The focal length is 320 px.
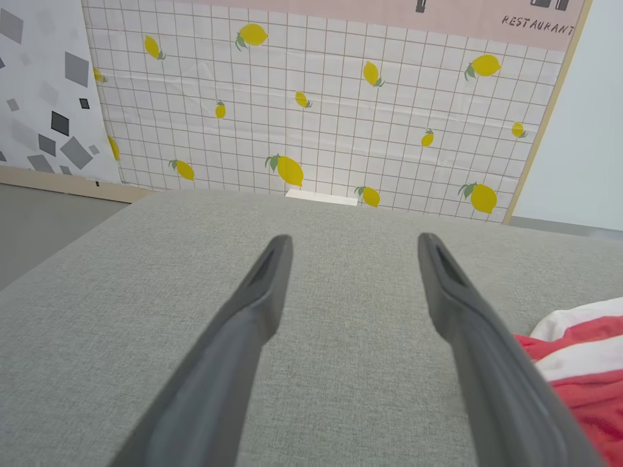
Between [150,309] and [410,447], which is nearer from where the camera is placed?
[410,447]

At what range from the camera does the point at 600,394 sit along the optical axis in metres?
0.16

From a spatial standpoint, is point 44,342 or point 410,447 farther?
point 44,342

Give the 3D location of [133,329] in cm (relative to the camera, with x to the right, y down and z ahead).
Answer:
(-13.3, 7.2, 25.0)

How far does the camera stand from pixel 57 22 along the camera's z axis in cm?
83.8

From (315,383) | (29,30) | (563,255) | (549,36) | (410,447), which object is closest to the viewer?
(410,447)

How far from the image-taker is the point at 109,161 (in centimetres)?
104.5

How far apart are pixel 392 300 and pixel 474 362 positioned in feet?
0.71

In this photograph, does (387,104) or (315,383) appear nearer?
(315,383)

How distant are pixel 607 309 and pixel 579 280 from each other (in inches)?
2.63

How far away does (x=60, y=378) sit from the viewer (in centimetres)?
21.7

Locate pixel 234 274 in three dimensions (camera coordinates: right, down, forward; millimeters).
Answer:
(-71, 37, 303)

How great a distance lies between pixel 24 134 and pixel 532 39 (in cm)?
149.2

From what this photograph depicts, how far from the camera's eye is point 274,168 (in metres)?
0.96

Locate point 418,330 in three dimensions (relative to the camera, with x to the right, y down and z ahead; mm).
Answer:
(85, 77, 247)

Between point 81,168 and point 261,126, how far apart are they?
25.46 inches

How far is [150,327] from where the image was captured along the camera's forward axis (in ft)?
0.82

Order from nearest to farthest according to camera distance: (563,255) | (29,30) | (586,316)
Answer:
(586,316), (563,255), (29,30)

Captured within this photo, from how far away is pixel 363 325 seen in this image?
251 millimetres

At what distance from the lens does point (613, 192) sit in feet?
3.11

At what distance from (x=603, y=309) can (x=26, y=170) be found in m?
1.54

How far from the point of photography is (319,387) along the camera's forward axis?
0.21 metres

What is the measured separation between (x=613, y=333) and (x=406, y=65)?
2.385 ft
